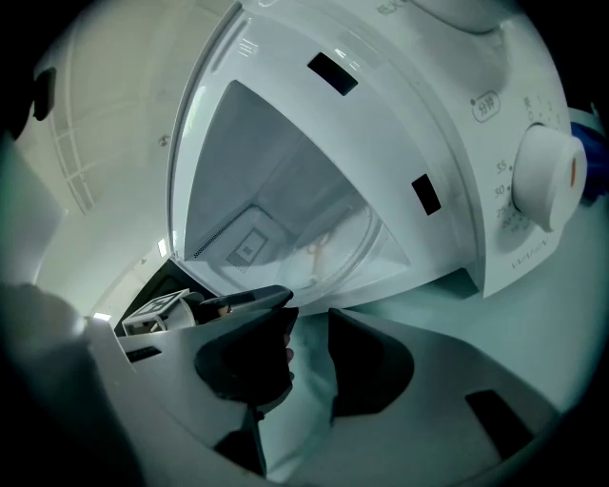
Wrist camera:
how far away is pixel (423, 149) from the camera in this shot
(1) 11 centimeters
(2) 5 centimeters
(2)
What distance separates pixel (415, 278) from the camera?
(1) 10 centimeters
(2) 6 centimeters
(1)
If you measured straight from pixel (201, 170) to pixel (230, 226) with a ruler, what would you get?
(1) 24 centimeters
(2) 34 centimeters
(1)
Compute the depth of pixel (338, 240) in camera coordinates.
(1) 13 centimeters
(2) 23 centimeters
(2)
